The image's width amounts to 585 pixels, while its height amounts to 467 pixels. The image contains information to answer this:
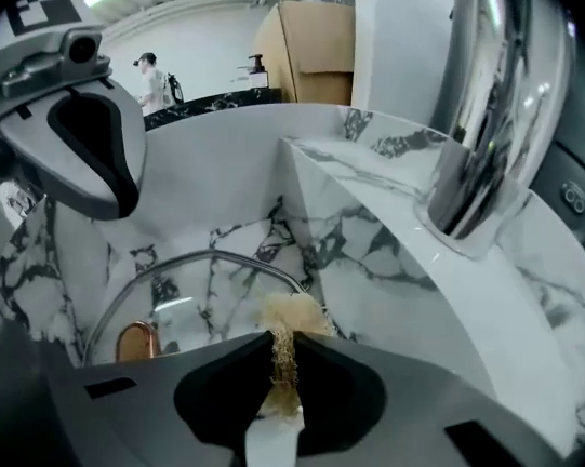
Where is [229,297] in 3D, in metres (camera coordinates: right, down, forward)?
(-0.074, 0.075, 0.174)

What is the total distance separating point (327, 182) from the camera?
11.6 cm

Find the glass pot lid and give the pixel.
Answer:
(199,296)

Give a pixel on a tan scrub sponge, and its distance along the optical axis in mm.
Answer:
[296, 312], 110 mm

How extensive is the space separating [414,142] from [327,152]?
3.07 inches

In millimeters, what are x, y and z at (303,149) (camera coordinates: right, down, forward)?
(11, -83, 154)

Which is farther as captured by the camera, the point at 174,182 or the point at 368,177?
the point at 174,182

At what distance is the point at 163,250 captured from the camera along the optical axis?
224 millimetres

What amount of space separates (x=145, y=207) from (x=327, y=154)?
10.04 inches

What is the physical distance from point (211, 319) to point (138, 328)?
83mm

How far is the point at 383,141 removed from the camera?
14.5cm

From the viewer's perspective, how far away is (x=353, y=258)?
103 millimetres

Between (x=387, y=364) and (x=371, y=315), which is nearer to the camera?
(x=387, y=364)

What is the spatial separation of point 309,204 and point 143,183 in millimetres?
222

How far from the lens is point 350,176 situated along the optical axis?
0.110 meters

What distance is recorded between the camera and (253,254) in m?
0.225

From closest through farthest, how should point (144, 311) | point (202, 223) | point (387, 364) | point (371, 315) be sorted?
point (387, 364)
point (371, 315)
point (144, 311)
point (202, 223)

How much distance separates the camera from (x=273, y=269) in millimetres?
207

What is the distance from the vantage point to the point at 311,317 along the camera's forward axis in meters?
0.111
